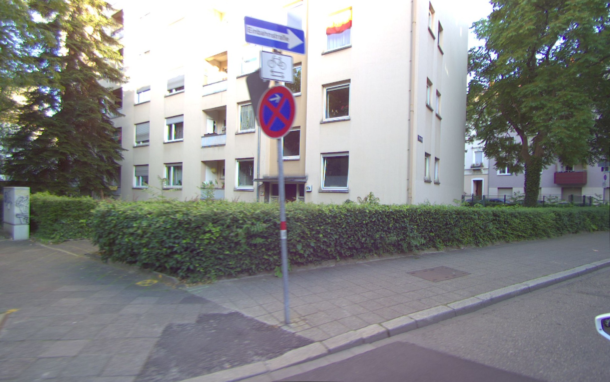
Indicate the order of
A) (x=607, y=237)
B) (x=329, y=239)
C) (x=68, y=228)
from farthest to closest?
(x=607, y=237), (x=68, y=228), (x=329, y=239)

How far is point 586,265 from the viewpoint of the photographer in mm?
7272

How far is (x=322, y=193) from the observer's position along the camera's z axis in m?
13.0

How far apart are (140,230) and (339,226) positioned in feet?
12.1

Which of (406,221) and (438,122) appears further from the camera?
(438,122)

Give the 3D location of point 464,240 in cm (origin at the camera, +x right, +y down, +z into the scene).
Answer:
(431, 124, 858)

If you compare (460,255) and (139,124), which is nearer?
(460,255)

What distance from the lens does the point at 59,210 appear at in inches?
334

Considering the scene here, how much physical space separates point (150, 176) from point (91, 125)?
424cm

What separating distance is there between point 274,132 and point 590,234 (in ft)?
48.3

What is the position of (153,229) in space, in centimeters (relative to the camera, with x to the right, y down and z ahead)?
(-244, 56, 495)

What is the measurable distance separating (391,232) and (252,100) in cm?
477

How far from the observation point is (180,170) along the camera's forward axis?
733 inches

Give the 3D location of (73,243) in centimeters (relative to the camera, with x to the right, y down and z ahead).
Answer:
(-587, 120, 787)

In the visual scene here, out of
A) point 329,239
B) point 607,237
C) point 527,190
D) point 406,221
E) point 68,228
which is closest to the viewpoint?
point 329,239

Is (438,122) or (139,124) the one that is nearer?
(438,122)

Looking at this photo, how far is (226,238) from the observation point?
5.19 meters

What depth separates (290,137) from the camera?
54.7 feet

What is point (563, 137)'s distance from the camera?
40.1ft

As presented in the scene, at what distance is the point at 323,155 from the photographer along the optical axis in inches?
526

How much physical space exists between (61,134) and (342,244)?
58.1 ft

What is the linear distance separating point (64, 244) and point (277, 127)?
707 centimetres

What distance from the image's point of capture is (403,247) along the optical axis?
25.7 ft
